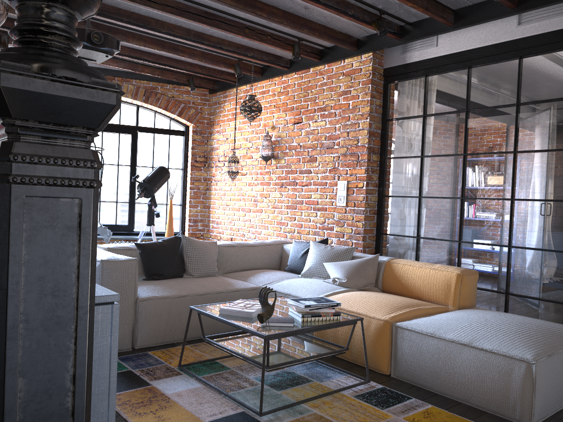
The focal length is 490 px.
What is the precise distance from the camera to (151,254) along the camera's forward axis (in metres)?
4.04

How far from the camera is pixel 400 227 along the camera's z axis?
4670 mm

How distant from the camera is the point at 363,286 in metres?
3.99

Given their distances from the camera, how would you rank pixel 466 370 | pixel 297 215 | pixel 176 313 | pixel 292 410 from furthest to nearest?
1. pixel 297 215
2. pixel 176 313
3. pixel 466 370
4. pixel 292 410

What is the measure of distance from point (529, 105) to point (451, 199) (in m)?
0.97

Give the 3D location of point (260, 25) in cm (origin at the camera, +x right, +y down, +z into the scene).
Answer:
(-20, -175, 452)

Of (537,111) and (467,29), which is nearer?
(537,111)

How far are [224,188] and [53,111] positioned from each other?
589cm

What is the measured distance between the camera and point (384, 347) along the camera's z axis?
314cm

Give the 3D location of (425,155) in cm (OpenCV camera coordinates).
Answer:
(132, -54, 447)

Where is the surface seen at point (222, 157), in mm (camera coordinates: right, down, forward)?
(-802, -770, 6678)

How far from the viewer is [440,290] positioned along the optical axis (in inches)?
145

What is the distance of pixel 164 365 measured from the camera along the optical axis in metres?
3.11

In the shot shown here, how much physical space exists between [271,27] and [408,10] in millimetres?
1273

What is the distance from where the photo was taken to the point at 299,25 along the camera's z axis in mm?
4285

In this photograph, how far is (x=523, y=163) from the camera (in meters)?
3.80

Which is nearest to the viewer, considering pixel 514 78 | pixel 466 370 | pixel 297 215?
pixel 466 370

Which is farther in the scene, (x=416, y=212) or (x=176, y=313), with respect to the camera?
(x=416, y=212)

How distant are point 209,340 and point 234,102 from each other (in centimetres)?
419

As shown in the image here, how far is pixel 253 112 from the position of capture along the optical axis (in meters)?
5.76

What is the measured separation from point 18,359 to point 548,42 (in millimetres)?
4050

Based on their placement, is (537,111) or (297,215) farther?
(297,215)

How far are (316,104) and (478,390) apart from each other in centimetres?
347
